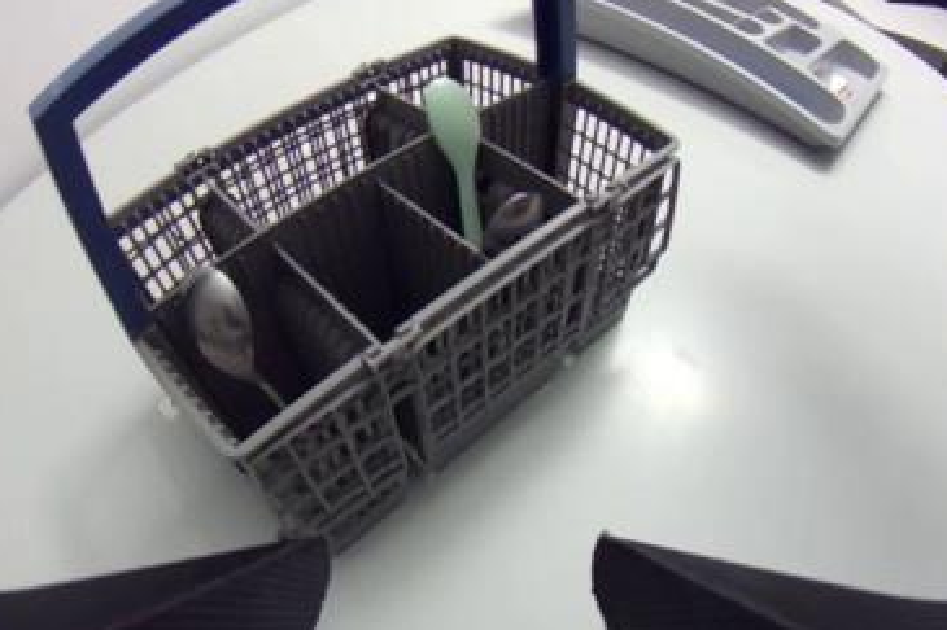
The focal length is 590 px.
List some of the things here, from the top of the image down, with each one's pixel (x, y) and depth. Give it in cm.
mint green spoon: [452, 117], 22.4 cm
metal spoon: [219, 317], 18.7 cm
gray plastic cutlery tray: [390, 343], 17.7 cm

